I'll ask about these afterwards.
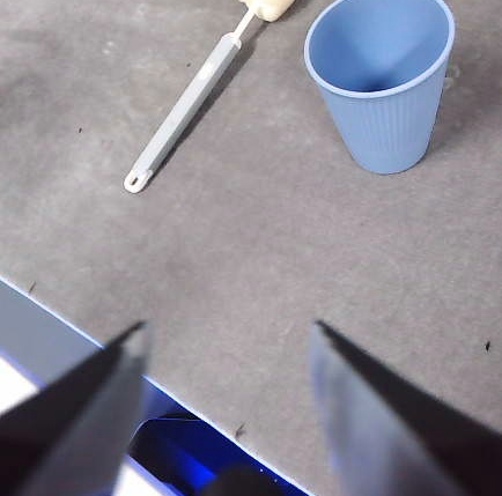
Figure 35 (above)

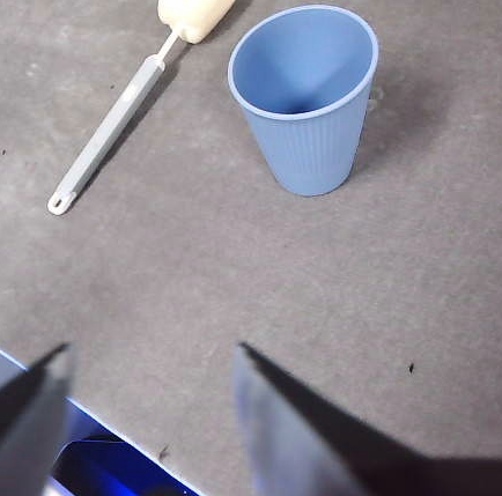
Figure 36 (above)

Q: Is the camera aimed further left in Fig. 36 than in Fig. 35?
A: No.
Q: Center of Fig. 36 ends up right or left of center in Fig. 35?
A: Right.
